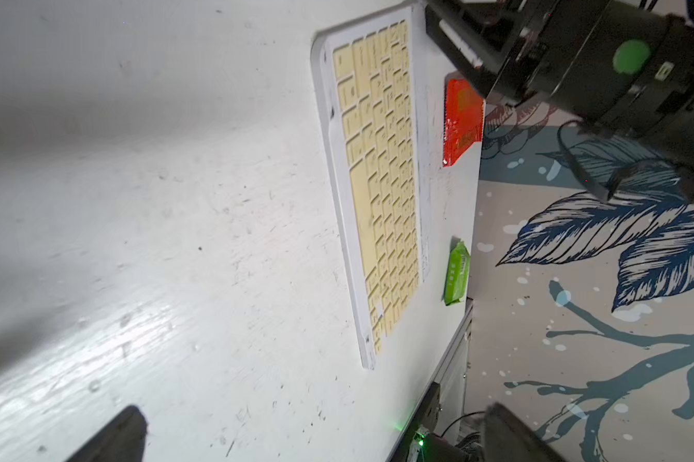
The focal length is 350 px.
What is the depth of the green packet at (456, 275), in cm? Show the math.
Actual span ≈ 8.2 cm
Edges: (453, 303), (461, 240)
Apparent span = √((461 − 453)² + (303 − 240)²) = 64 px
Depth = focal length × actual span ÷ apparent span = 350 × 8.2 ÷ 64 = 44.8 cm
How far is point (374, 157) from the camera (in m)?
0.256
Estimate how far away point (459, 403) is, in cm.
69.0
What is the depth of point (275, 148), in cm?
17.1
